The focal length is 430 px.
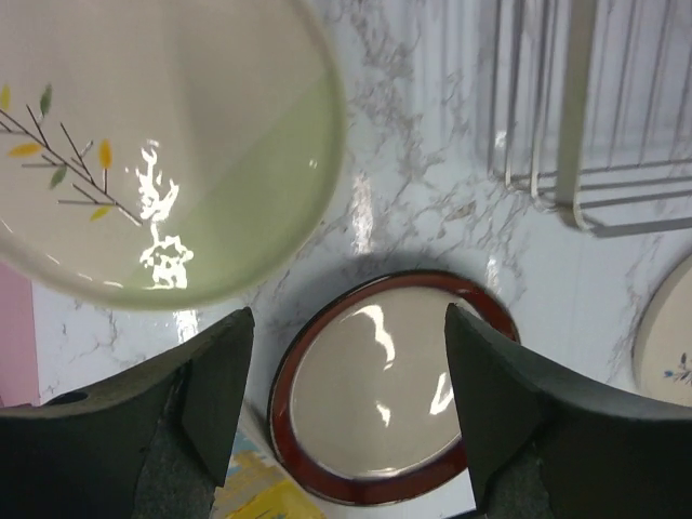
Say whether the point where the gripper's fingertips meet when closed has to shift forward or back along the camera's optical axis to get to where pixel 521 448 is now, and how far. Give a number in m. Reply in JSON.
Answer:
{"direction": "back", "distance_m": 0.068}

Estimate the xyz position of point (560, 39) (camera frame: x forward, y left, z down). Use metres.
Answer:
(0.289, -0.144, -0.153)

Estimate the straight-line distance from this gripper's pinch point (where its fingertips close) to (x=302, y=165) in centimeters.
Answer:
13.8

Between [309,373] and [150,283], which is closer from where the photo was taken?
[150,283]

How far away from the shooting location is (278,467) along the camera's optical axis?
0.30 metres

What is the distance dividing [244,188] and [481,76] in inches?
6.80

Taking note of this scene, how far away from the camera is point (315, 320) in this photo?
0.903 ft

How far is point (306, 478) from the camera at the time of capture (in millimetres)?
313

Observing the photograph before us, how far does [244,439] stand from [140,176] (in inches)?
7.04

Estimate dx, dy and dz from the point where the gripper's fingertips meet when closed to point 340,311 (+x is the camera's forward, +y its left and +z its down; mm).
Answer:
(138, 6, 16)

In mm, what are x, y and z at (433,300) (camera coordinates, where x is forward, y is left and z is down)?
(323, -62, 30)

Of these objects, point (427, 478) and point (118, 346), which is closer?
point (118, 346)

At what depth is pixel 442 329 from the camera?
0.33 meters

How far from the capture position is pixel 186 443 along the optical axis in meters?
0.09

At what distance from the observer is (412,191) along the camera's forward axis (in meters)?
0.29

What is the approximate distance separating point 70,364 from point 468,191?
286 mm

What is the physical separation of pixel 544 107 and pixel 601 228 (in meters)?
0.12

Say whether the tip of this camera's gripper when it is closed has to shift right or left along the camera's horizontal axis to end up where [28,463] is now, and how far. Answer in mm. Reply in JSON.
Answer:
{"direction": "left", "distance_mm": 37}

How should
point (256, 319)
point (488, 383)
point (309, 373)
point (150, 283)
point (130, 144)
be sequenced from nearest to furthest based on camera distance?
point (488, 383) < point (130, 144) < point (150, 283) < point (256, 319) < point (309, 373)

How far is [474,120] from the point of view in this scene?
289 mm

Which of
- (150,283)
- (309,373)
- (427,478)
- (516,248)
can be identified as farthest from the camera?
(427,478)

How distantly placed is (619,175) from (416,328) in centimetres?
20.5

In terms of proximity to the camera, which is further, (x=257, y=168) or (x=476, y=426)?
(x=257, y=168)

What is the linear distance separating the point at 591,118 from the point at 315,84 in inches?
8.35

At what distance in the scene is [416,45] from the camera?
263 mm

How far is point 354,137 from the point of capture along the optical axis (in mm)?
269

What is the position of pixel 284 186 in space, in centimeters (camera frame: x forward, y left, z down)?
(26.0, 4.1, -4.6)
